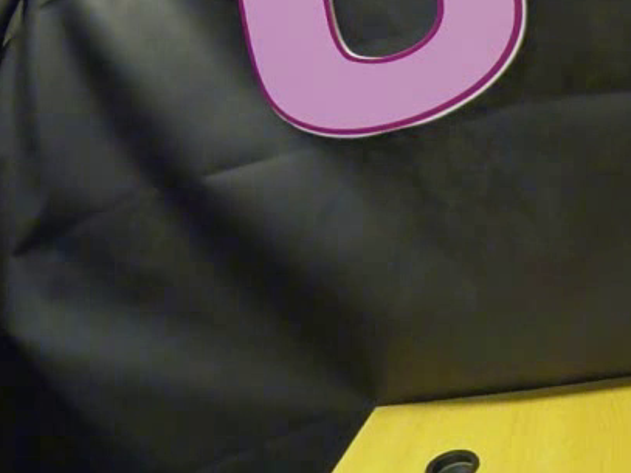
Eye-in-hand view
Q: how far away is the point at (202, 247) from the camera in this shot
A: about 53.2 centimeters
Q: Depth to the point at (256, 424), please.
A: about 56.2 centimeters
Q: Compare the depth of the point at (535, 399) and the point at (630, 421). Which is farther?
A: the point at (535, 399)
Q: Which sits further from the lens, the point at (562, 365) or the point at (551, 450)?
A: the point at (562, 365)
